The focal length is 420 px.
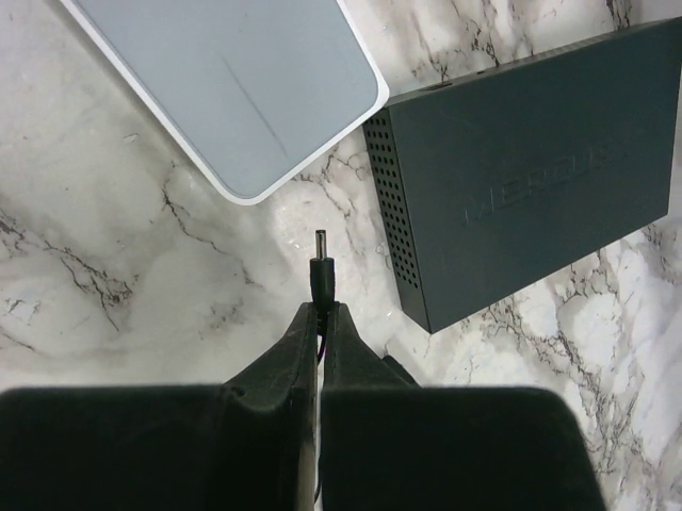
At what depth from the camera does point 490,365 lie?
0.807 feet

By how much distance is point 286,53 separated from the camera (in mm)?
131

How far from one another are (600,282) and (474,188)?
15.1cm

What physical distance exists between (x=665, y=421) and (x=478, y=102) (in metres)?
0.36

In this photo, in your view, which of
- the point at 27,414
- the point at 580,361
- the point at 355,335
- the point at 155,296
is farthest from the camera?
the point at 580,361

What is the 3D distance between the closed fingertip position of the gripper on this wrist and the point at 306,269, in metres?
0.04

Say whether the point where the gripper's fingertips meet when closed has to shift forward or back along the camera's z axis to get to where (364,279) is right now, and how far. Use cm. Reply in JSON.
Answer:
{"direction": "forward", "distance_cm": 4.4}

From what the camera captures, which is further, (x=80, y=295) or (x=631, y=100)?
(x=631, y=100)

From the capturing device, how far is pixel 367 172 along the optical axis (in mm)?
178

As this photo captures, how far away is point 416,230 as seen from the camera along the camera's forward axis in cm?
16.6

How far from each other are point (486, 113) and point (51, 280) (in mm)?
171

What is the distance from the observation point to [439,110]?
0.15 metres

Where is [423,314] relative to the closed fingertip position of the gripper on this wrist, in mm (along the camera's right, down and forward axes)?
(41, 5, 34)

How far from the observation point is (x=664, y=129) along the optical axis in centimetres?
20.5

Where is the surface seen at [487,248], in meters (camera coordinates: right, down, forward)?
(0.063, -0.004, 0.183)

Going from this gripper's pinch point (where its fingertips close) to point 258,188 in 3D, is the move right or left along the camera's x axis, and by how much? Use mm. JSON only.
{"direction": "left", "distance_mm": 22}

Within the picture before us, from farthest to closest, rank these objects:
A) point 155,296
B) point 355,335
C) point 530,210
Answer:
point 530,210
point 155,296
point 355,335

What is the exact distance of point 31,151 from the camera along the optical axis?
0.13 metres

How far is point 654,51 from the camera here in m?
0.19

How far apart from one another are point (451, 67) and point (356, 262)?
0.307ft

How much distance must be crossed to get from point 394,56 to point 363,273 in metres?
0.09

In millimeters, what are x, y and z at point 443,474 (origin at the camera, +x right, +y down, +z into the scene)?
(7, 16, 30)

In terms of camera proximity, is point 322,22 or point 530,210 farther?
point 530,210

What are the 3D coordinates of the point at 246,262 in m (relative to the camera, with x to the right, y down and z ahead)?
(-0.039, 0.002, 0.169)

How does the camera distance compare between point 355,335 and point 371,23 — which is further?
point 371,23

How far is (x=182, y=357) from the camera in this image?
170 mm

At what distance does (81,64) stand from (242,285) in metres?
0.09
